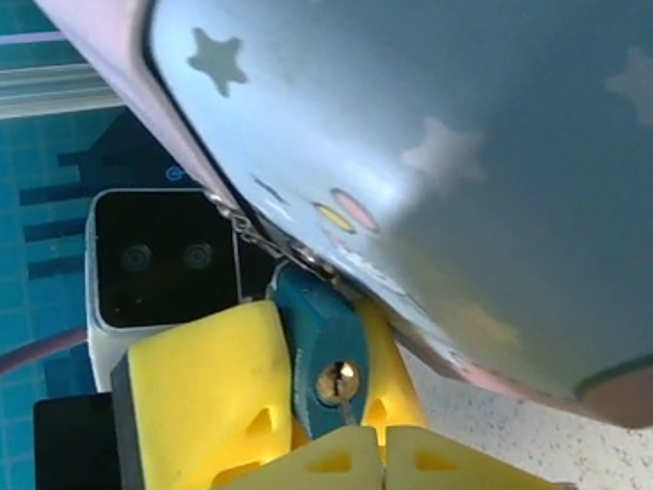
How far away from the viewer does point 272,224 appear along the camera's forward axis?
0.132 meters

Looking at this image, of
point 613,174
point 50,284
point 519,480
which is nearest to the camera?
point 613,174

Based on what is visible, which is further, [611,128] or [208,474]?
[208,474]

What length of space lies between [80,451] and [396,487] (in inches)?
4.97

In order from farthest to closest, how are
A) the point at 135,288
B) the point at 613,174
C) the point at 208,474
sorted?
1. the point at 135,288
2. the point at 208,474
3. the point at 613,174

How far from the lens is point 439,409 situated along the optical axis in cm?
47.8

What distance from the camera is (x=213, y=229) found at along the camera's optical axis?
8.50 inches

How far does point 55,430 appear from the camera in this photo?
0.589 ft

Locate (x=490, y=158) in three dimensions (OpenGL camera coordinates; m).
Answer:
(0.013, 0.007, -0.055)

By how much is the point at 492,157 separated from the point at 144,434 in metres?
0.095

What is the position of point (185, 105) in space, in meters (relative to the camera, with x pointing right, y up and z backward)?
(-0.015, 0.015, -0.077)

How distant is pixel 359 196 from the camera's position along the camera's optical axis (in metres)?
0.061

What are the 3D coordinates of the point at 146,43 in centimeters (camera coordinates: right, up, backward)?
(-1.7, 2.0, -6.8)

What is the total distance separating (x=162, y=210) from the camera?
212mm

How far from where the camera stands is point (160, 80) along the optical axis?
75 millimetres

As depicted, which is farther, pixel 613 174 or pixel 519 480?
pixel 519 480

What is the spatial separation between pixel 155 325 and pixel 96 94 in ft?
2.262

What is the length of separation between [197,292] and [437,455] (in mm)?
139

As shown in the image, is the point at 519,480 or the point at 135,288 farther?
the point at 135,288

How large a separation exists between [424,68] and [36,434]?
6.24 inches

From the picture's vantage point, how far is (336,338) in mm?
116

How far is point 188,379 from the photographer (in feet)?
0.418
